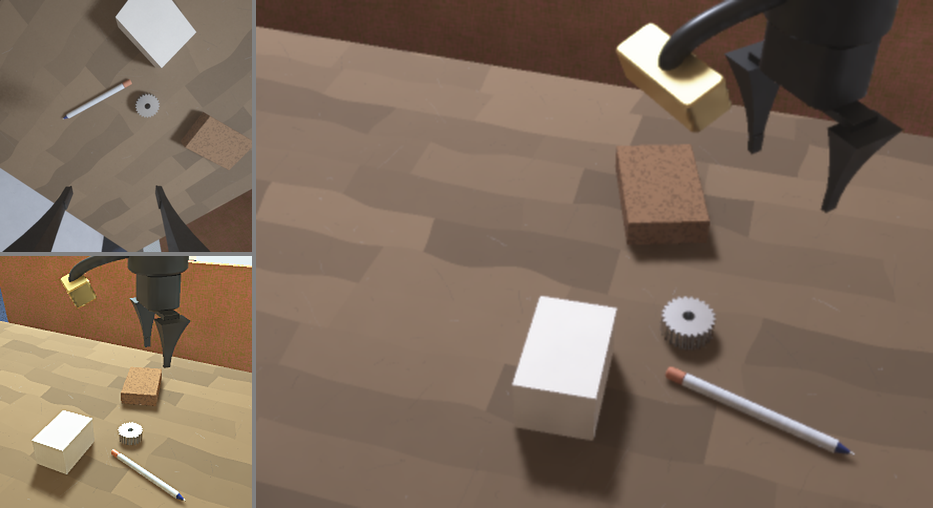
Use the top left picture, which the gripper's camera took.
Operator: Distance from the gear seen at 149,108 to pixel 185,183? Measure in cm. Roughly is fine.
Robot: ~21 centimetres.
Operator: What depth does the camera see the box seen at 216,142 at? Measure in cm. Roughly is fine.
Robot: ~27 centimetres.
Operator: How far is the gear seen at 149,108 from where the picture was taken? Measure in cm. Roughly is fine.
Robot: ~26 centimetres.
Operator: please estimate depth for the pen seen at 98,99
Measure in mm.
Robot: ~263 millimetres.
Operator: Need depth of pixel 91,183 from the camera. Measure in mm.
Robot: ~350 millimetres.
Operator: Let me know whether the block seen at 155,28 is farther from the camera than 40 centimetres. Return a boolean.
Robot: False
